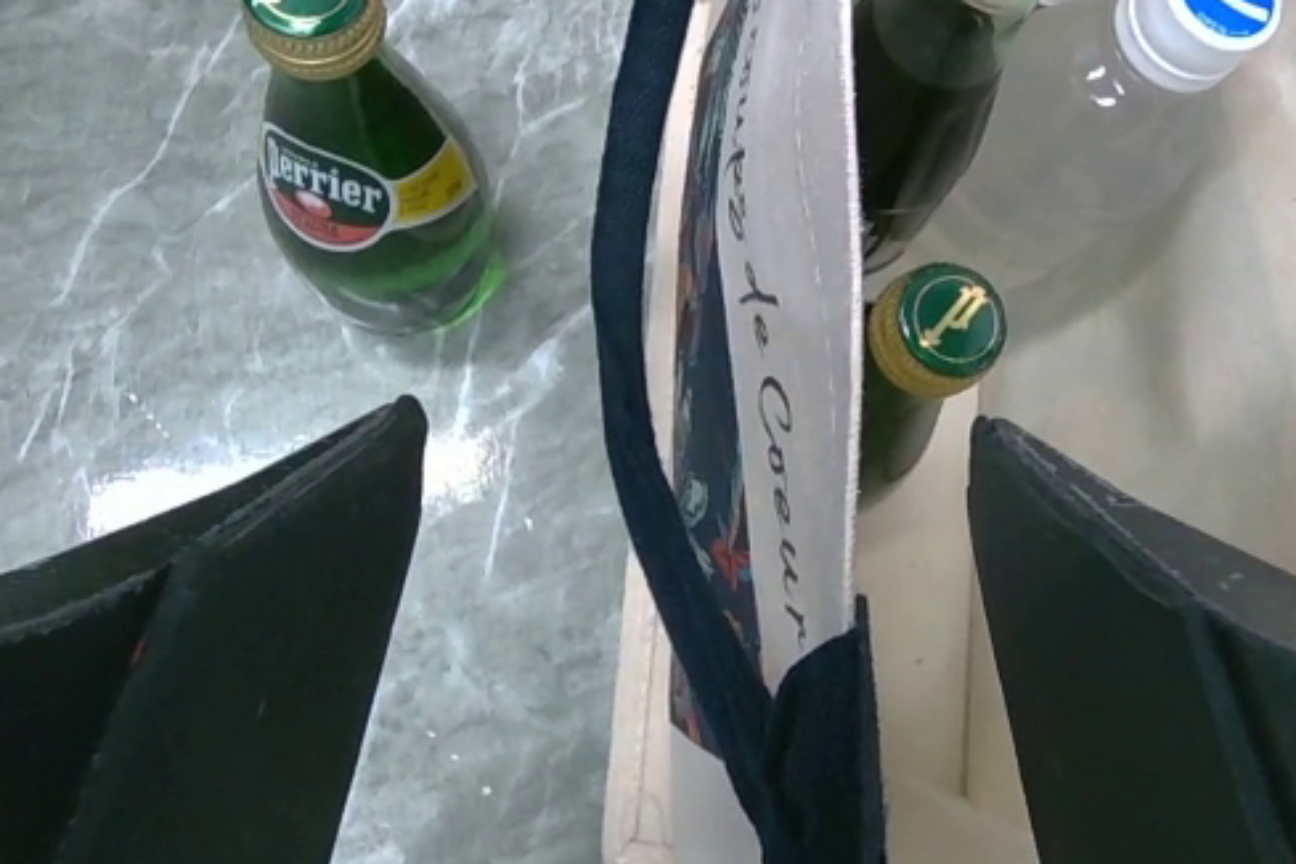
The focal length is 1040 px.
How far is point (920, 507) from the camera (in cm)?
39.7
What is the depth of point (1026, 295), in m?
0.40
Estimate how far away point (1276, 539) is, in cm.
25.9
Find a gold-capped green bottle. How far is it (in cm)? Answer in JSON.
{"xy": [372, 173], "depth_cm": 26.6}
